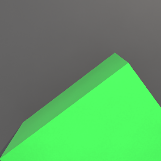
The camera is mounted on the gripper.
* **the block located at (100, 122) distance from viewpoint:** 92 mm
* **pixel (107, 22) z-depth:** 118 mm
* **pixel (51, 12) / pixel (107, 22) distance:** 32 mm
